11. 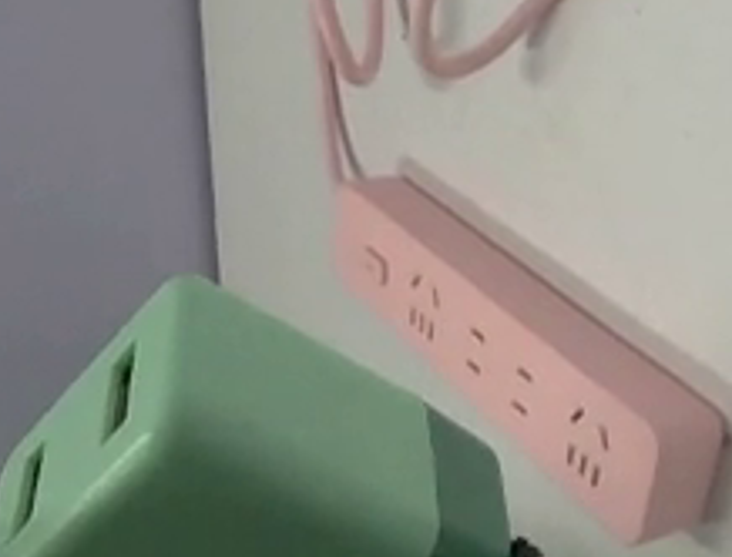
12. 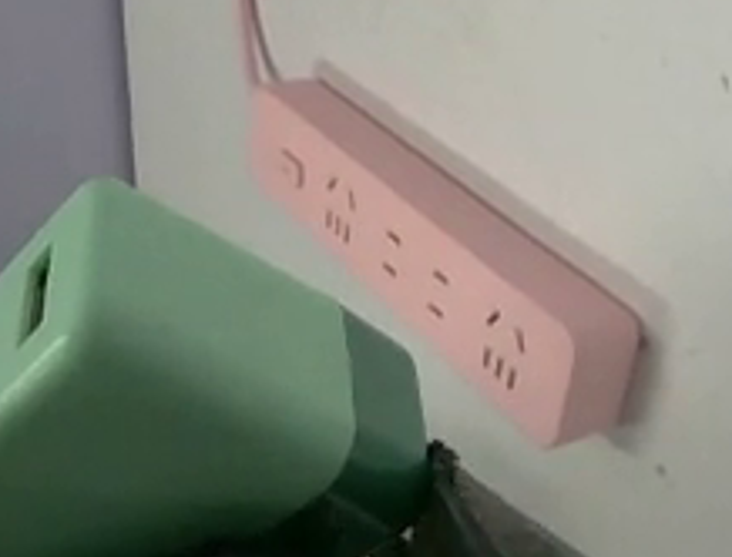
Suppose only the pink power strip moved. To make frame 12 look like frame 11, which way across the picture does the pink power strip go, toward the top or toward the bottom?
toward the bottom

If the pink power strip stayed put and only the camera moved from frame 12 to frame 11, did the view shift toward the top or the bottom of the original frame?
the top

